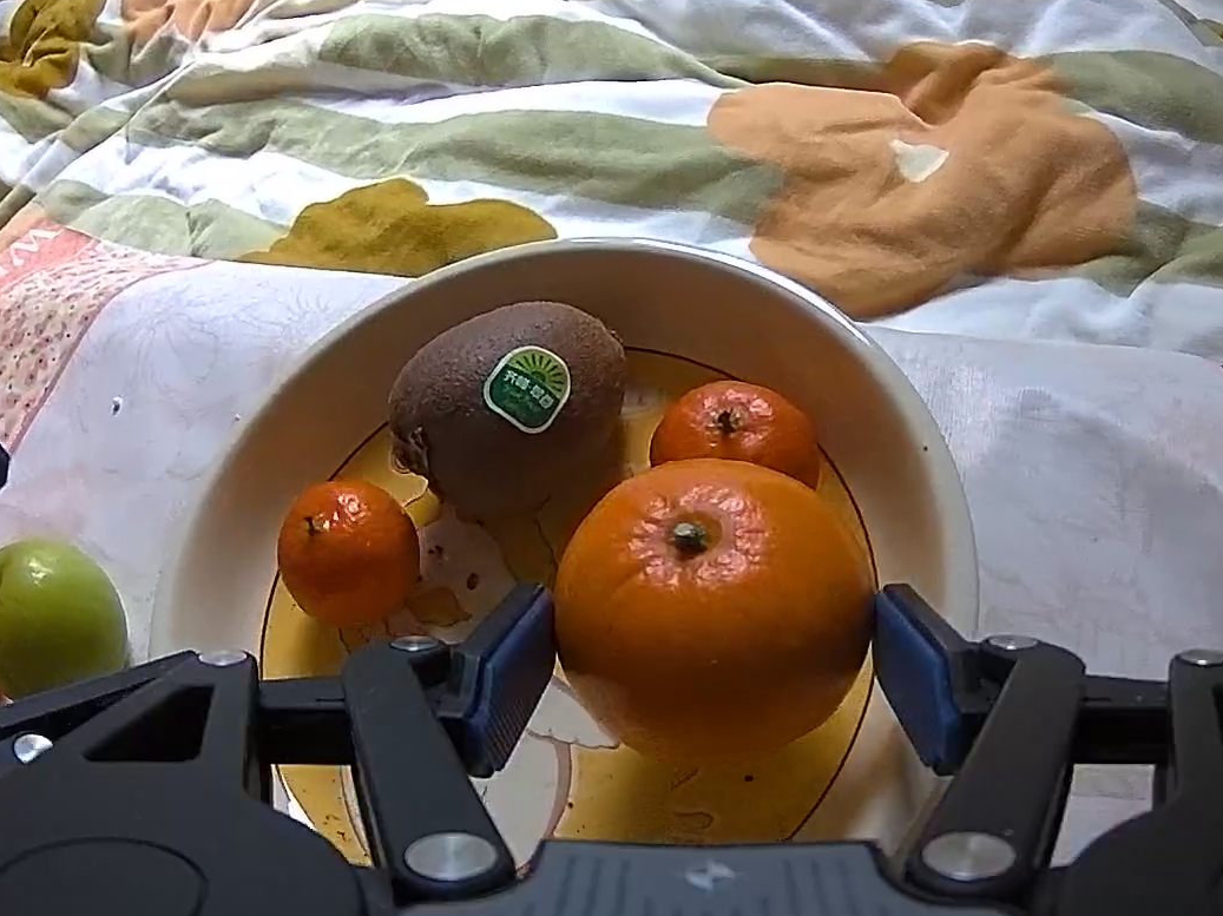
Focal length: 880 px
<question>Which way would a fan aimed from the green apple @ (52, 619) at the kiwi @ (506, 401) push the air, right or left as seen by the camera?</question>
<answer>right</answer>
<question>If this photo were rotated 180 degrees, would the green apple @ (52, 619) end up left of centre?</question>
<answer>no</answer>
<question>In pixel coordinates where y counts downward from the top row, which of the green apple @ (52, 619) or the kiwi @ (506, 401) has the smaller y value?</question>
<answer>the kiwi</answer>
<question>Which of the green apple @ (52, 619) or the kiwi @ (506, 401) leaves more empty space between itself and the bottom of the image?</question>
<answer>the kiwi</answer>
